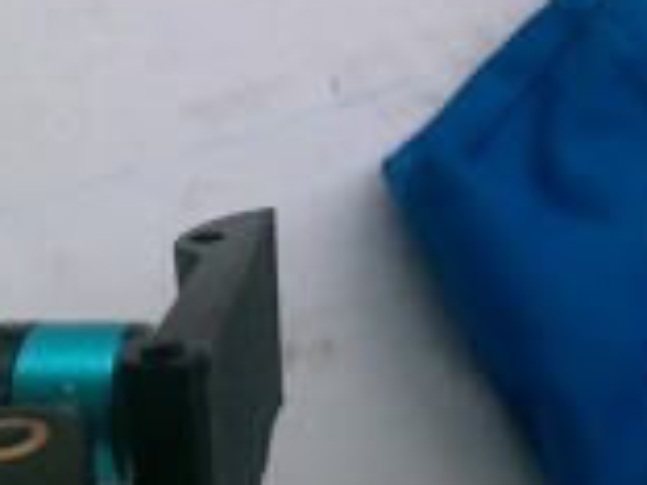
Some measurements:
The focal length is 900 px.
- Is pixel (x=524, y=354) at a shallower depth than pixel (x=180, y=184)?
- Yes.
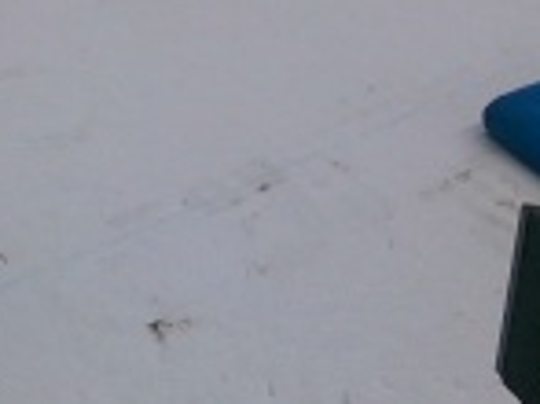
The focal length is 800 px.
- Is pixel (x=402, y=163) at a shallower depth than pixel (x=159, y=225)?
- No.
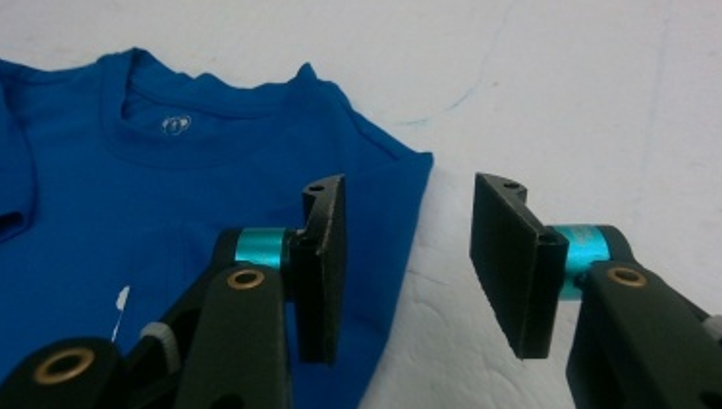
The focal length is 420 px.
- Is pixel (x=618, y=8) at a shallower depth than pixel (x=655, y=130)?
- No.
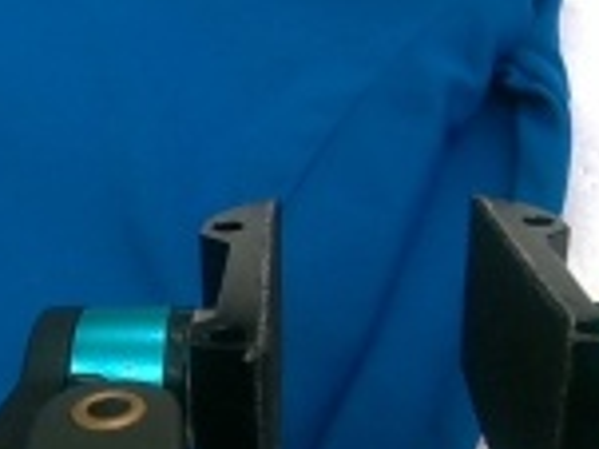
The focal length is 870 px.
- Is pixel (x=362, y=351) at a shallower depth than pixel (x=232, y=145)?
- Yes.
